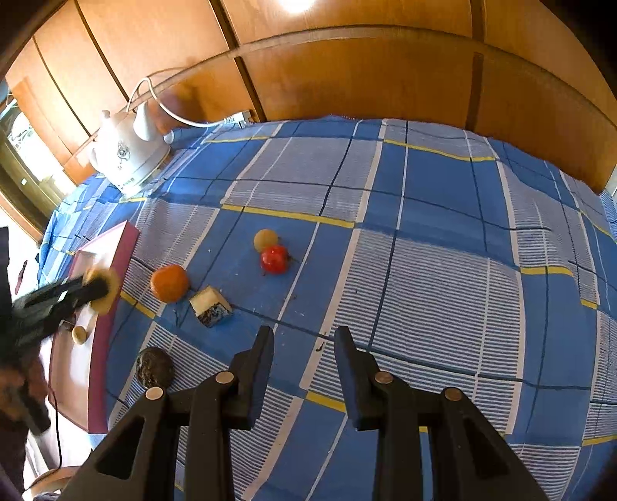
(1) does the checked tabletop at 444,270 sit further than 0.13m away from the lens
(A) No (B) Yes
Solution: B
